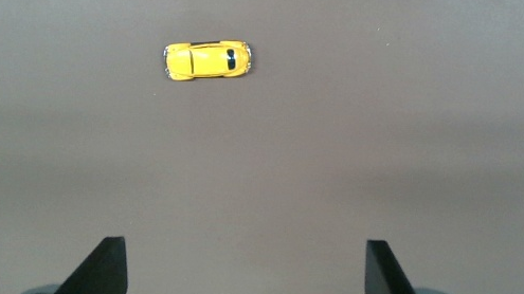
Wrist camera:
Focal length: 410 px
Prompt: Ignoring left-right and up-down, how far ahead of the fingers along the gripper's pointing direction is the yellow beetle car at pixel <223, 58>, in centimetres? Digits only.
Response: 35.7

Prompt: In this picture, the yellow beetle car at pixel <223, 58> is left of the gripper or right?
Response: left

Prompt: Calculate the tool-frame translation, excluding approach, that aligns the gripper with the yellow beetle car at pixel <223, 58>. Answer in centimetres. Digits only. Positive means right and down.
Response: (-5.2, -7.0)

